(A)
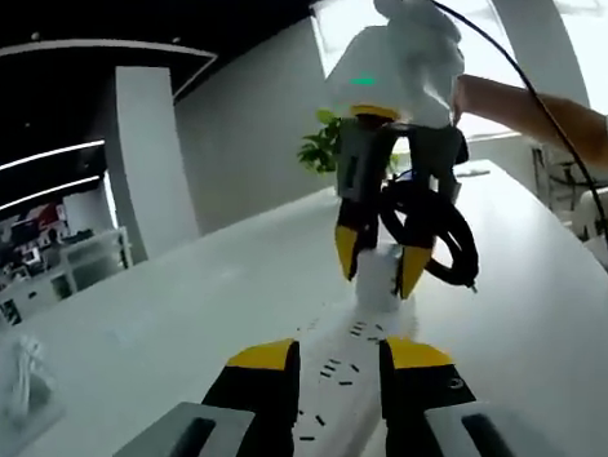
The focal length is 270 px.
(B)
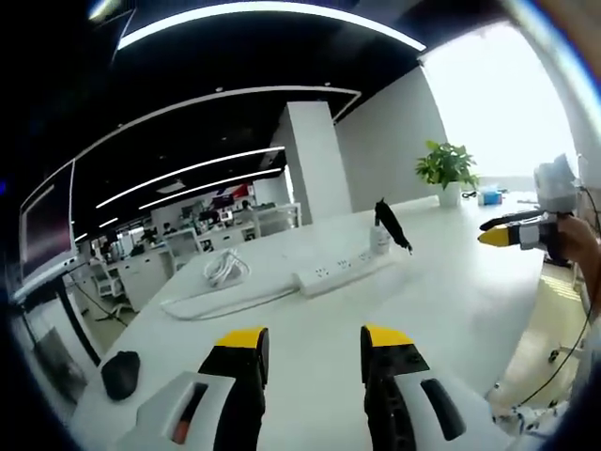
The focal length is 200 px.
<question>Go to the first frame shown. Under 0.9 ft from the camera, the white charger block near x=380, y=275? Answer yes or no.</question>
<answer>Yes.</answer>
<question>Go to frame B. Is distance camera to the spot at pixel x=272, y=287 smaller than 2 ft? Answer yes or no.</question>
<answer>Yes.</answer>
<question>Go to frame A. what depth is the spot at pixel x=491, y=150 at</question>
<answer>Approximately 5.7 ft.</answer>
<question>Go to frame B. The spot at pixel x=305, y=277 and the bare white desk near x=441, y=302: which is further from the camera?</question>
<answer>The spot at pixel x=305, y=277.</answer>
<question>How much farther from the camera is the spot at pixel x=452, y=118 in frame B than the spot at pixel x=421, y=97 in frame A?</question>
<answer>5.0 ft.</answer>
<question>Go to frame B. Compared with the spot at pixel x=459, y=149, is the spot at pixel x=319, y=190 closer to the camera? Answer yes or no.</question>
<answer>No.</answer>
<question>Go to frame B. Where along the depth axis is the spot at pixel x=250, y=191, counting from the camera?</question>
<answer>Approximately 16.6 ft.</answer>
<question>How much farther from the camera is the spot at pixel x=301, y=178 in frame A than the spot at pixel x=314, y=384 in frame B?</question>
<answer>8.7 ft.</answer>
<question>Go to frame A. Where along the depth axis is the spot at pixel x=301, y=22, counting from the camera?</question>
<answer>Approximately 7.4 ft.</answer>
